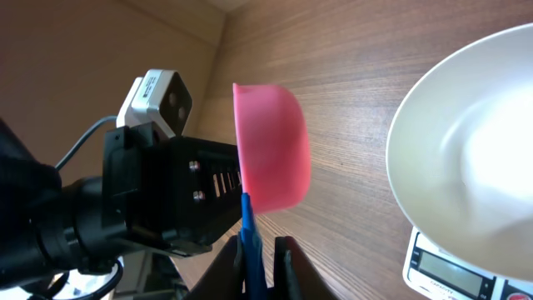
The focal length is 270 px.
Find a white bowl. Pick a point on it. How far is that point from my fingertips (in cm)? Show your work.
Where the fingertips would meet: pixel (263, 248), depth ≈ 9.5 cm
White bowl: pixel (460, 141), depth ≈ 24.9 cm
Forward = object depth − fingertip depth = 24.9 − 9.5 = 15.4 cm
Right of the fingertips ≈ 18.3 cm
Down from the fingertips ≈ -4.3 cm
Straight-line distance = √(forward² + right² + down²) = √(15.4² + 18.3² + (-4.3)²) = 24.3 cm
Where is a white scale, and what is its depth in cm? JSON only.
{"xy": [445, 278], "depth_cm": 25.7}
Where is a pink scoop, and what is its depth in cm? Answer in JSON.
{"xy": [272, 140], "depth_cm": 12.7}
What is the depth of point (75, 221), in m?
0.155
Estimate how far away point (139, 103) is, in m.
0.196
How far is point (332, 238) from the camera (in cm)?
38.7
